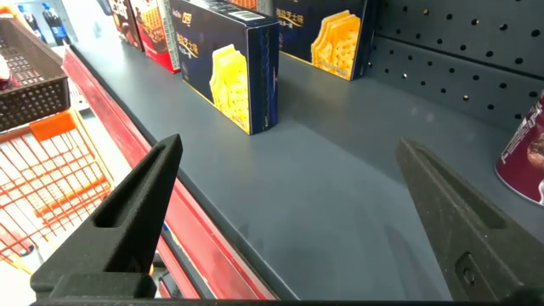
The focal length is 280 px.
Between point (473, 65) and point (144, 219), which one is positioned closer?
point (144, 219)

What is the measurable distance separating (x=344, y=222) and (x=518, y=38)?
0.24 meters

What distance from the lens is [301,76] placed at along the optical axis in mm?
359

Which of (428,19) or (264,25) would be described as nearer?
(264,25)

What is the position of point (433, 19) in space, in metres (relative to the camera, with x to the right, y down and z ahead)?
(0.172, -0.142, 0.294)

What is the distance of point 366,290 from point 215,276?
9.9cm

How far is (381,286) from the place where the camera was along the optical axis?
161 millimetres

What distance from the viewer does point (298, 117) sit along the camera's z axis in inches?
11.20

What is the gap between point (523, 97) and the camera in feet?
0.85

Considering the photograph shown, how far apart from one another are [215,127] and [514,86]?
11.35 inches

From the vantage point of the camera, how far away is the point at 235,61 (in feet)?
0.75

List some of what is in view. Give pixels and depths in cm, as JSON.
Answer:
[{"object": "dark red tube", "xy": [523, 153], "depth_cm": 19.8}]

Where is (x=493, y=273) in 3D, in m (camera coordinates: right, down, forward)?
(0.055, 0.030, 0.068)

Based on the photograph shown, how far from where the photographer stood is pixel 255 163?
233 millimetres

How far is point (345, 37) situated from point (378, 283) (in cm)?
27.3

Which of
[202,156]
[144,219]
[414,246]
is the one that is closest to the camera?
[144,219]

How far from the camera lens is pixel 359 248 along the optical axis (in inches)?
6.96

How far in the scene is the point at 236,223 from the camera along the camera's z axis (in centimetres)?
18.7
